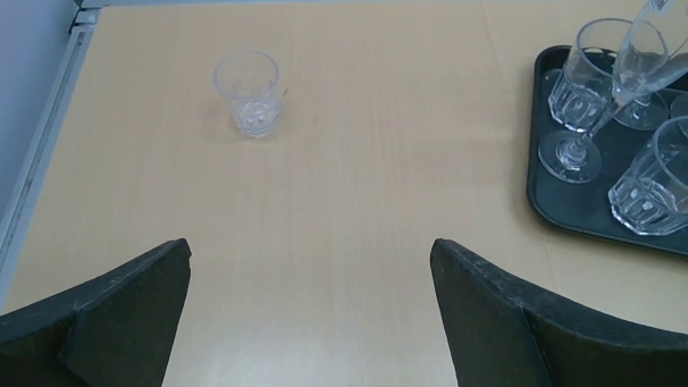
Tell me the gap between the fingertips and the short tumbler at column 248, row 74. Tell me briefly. Around 38.6 centimetres to the short tumbler at column 248, row 74.
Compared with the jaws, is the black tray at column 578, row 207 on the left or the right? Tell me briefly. Easy: right.
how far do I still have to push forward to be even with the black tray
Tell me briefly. Close to 18.5 centimetres.
